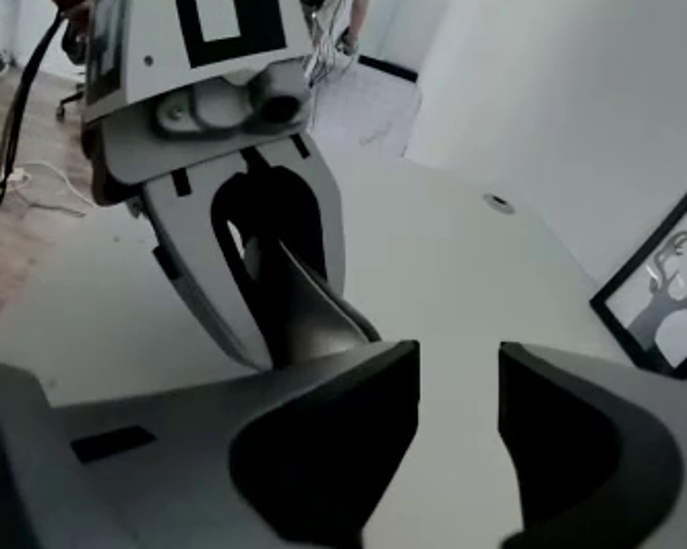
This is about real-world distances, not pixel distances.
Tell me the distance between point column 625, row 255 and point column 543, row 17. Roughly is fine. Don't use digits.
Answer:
sixty-three centimetres
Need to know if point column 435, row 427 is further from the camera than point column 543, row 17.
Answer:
no
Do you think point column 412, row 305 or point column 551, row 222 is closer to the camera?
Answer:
point column 412, row 305
